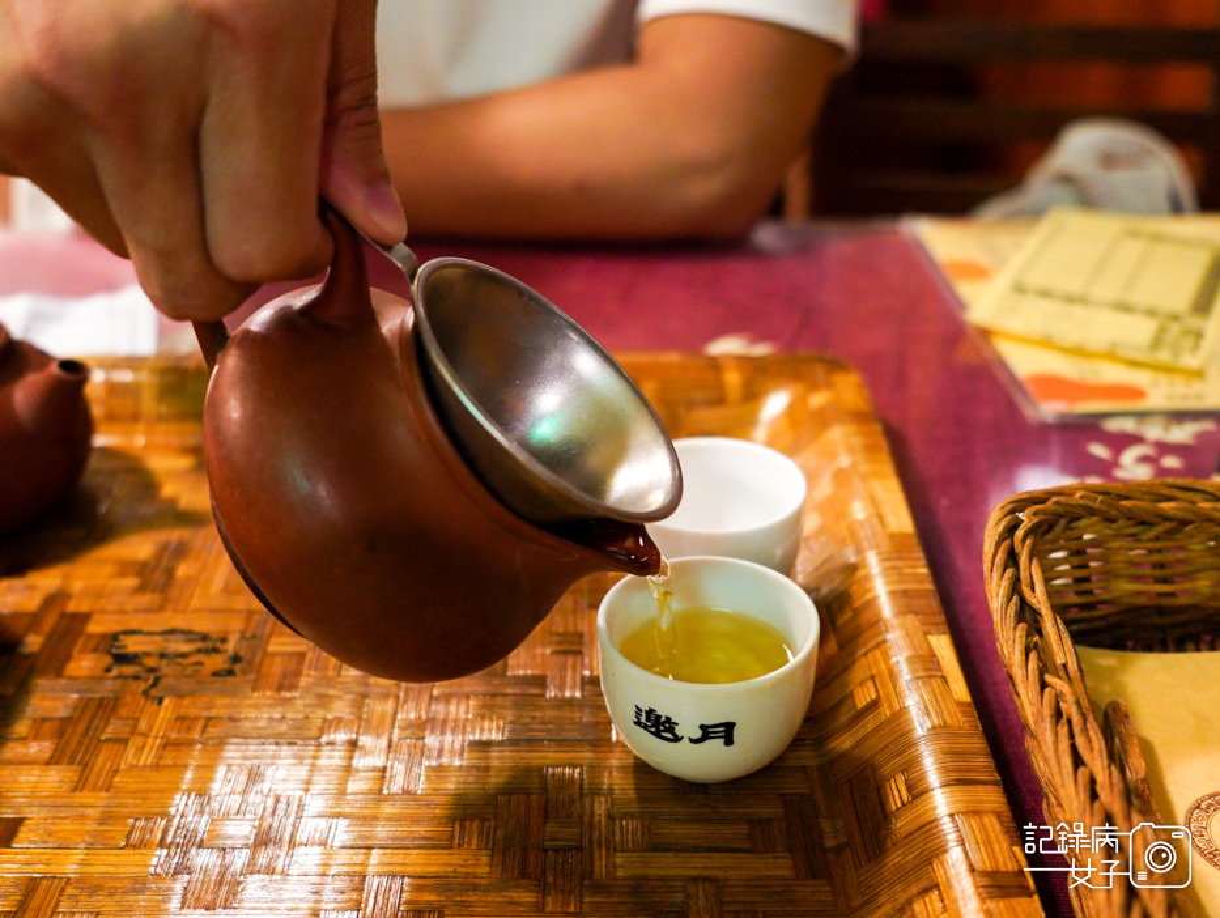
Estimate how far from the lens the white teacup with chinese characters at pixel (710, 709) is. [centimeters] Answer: 43 cm
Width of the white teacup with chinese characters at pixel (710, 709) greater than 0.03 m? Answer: yes
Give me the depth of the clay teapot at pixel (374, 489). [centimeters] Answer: 38 cm
